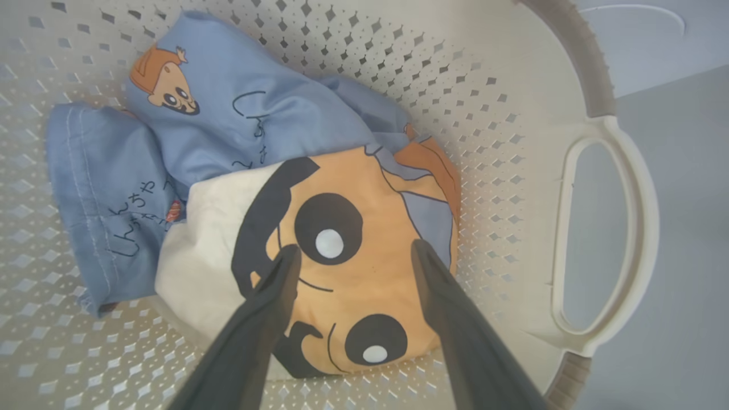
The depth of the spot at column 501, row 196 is 17.5 cm.
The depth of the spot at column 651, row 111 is 30.8 cm.
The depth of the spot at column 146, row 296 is 16.5 cm.
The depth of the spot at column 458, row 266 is 20.3 cm.
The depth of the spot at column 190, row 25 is 12.0 cm.
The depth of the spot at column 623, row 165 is 11.8 cm.
